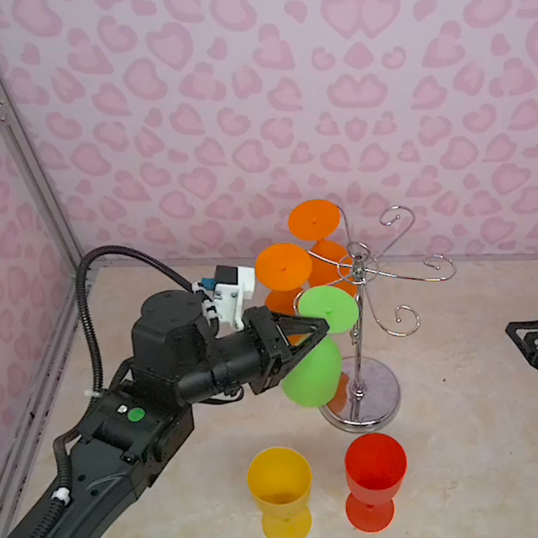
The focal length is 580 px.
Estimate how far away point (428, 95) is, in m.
0.986
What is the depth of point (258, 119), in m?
1.019
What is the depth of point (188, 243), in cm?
122.7
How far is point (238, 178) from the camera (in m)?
1.109
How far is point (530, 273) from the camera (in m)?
1.218
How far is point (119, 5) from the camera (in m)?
0.868
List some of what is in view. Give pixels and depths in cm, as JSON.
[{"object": "yellow plastic wine glass", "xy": [278, 477], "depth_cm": 80.4}, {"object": "red plastic wine glass", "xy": [375, 466], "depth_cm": 76.4}, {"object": "chrome wine glass rack", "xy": [367, 396], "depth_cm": 104.2}]
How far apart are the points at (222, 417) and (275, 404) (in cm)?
9.4
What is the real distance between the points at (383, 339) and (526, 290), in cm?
33.6
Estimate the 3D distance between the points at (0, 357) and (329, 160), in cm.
68.0
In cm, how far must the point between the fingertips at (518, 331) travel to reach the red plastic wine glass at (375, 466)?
26.9
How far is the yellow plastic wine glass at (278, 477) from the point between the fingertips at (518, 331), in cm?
39.0
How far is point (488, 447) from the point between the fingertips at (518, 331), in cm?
25.7
